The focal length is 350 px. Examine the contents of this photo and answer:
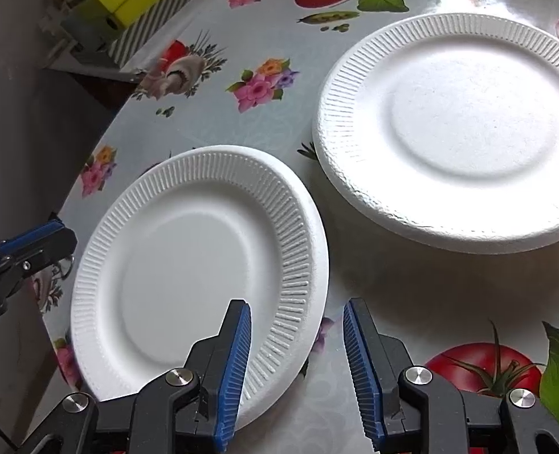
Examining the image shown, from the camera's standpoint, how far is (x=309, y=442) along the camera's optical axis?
0.136 meters

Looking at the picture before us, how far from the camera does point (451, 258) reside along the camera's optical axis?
0.144 meters

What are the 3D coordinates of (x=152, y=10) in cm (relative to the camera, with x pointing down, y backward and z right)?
(-29.6, -39.3, -17.8)

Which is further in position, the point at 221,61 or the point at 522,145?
the point at 221,61

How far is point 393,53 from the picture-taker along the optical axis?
7.70 inches

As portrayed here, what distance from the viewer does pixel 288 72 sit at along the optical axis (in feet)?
0.804

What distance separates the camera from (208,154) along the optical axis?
21.6cm

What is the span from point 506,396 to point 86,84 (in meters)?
1.165

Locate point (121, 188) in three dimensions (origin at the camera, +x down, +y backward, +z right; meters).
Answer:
(-0.032, -0.276, -0.135)

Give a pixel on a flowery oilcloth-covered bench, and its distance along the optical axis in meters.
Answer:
(270, 105), 0.236 meters

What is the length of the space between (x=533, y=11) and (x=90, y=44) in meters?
0.628

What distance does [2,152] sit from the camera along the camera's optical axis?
2.591 ft

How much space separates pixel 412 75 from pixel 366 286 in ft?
0.424

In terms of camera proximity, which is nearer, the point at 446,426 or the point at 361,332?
the point at 446,426

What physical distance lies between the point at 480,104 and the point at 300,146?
0.110 meters

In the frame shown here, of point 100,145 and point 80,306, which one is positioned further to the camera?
point 100,145

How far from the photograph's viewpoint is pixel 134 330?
203mm

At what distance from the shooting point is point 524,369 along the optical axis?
11.0cm
